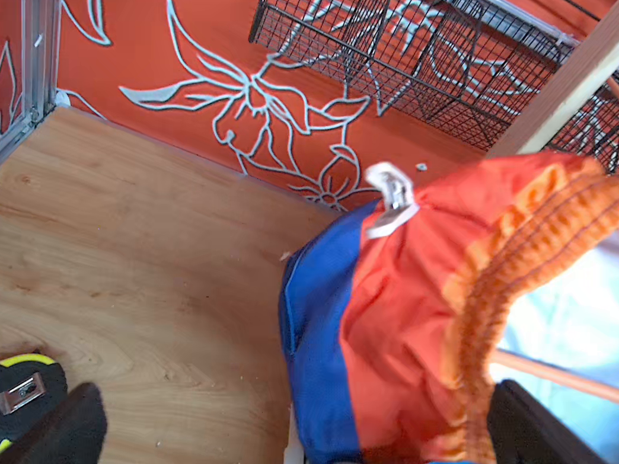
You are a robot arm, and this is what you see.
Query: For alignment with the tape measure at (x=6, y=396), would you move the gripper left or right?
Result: left
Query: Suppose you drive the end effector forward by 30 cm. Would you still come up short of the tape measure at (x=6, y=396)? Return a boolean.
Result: false
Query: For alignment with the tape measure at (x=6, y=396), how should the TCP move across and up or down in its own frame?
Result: 24.0 cm to the left and 21.6 cm down
